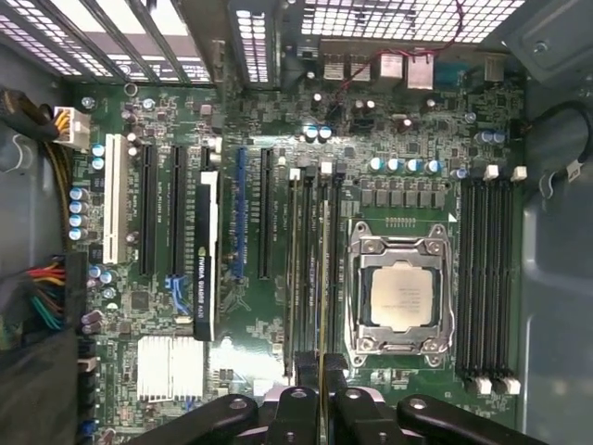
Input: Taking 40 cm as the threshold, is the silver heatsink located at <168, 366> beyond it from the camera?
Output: nope
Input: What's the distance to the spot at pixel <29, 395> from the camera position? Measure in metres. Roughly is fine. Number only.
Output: 0.19
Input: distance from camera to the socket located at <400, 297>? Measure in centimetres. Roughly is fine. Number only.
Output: 26
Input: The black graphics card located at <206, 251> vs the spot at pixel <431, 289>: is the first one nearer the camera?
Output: yep
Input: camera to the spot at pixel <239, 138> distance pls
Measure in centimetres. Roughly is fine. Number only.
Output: 24
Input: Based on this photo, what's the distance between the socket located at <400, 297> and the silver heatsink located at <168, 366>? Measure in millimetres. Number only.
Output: 166
